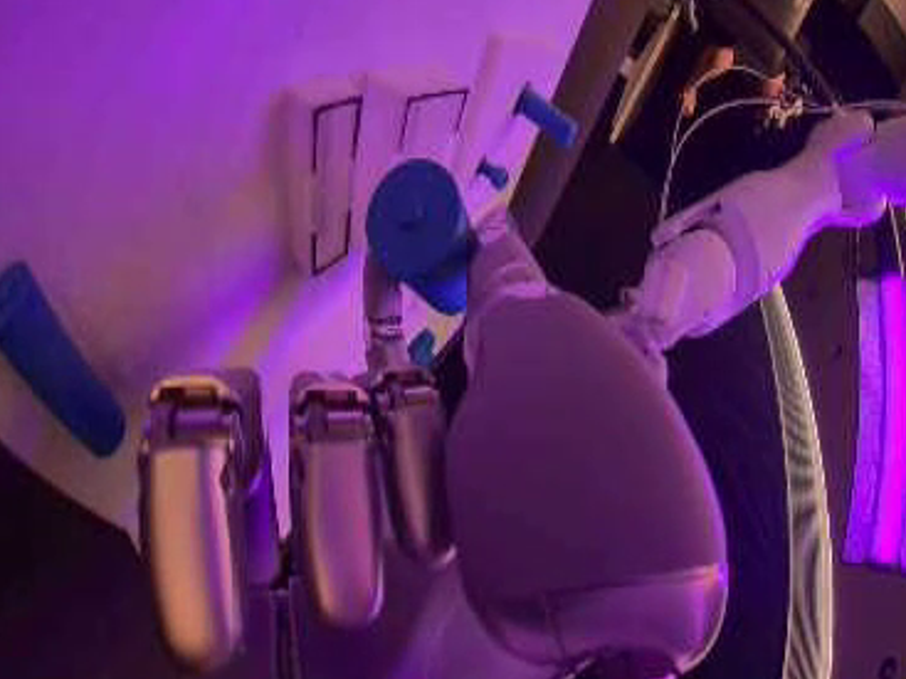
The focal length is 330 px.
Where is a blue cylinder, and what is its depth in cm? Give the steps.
Position in the image: (529, 104)
Edge pixels: (519, 96), (574, 139)
Apparent span = √((574 - 519)² + (139 - 96)²) = 70 px
True span ≈ 4.4 cm
Depth = focal length · true span / apparent span = 330 · 4.4 / 70 = 20.7 cm
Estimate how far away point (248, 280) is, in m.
0.11
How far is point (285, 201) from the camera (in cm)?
10.4
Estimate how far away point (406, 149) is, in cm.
12.1
